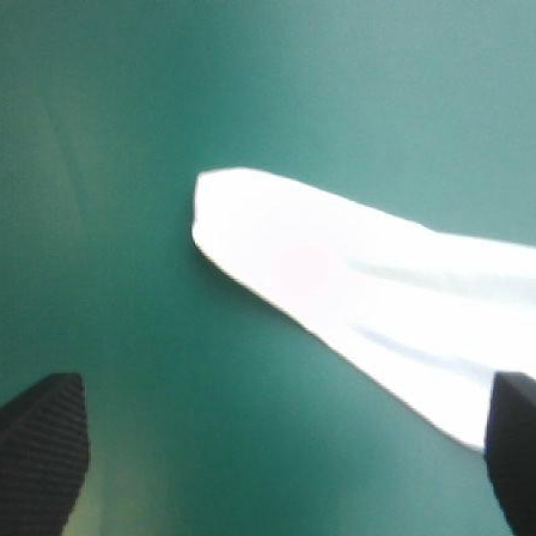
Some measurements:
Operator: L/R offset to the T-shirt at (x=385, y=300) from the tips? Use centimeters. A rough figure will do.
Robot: 5 cm to the right
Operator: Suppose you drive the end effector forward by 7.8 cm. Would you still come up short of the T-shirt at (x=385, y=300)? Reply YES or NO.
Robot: YES
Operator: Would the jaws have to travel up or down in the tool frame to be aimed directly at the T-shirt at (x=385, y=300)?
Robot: down
